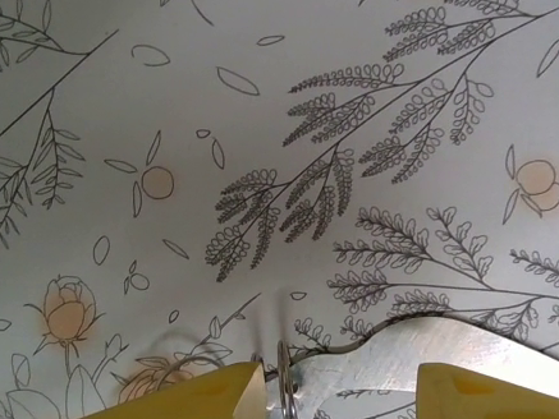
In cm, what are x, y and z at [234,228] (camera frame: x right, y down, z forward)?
(-1.2, 0.5, 13.7)

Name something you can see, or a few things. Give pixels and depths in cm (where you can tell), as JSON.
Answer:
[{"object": "shiny metal plate", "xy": [445, 345], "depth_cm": 12.8}, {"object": "thin ring", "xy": [289, 386]}]

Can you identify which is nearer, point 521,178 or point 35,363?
point 521,178

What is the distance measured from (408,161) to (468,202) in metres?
0.019

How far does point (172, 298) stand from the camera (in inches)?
5.64

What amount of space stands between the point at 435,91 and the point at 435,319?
59mm

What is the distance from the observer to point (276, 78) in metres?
0.130

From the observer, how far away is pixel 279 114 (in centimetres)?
13.1

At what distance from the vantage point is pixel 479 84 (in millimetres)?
119

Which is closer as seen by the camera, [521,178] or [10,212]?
[521,178]

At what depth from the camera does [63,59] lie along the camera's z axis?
0.464 feet

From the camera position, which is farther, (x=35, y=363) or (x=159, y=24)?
(x=35, y=363)

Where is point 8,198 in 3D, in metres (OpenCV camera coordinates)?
(-0.077, -0.003, 0.150)

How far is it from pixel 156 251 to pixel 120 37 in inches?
2.30

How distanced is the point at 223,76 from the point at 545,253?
95 mm

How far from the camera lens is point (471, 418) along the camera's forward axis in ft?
0.218

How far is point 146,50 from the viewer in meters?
0.136

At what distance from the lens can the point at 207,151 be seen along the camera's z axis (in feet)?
0.446
